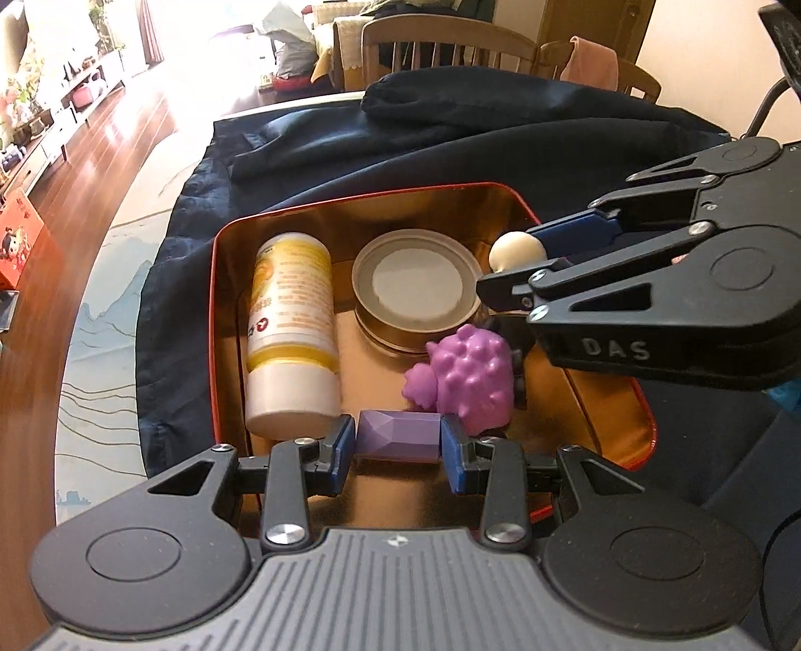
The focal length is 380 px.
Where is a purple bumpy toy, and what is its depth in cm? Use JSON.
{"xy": [468, 383], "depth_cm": 16.3}
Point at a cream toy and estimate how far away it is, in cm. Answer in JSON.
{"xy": [515, 250], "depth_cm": 17.1}
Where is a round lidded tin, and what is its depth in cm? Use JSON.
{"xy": [418, 285], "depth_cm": 21.5}
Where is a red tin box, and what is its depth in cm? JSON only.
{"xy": [216, 280], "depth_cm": 17.0}
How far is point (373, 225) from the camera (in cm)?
22.6
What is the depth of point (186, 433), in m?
0.18
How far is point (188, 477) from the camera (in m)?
0.08
